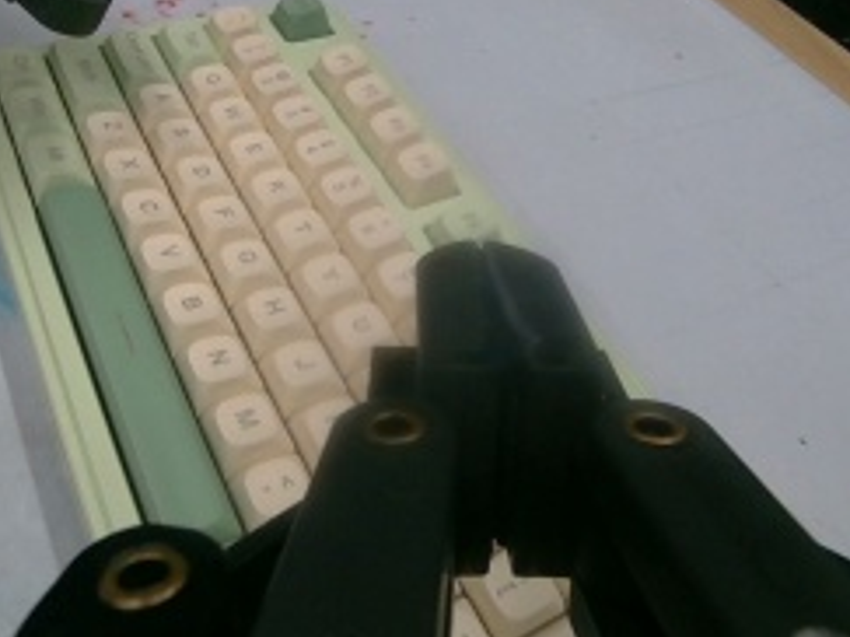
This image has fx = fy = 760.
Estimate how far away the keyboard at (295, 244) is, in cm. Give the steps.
Actual span ≈ 13.9 cm
Opposite edges: (23, 321), (484, 191)
Apparent span = sqrt((484 - 23)^2 + (321 - 191)^2) = 479 px
Depth = focal length * actual span / apparent span = 760 * 13.9 / 479 = 22.1 cm
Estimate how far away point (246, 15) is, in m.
0.281
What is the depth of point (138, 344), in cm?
19.0
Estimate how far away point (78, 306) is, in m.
0.196
